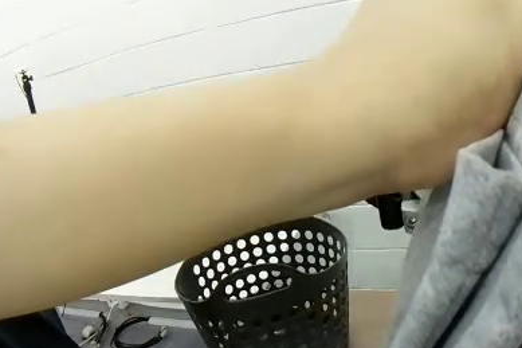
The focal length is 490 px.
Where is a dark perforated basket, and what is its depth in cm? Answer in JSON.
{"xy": [265, 296], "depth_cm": 55.1}
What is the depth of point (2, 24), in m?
2.01
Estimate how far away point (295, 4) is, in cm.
166.7
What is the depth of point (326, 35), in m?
1.69
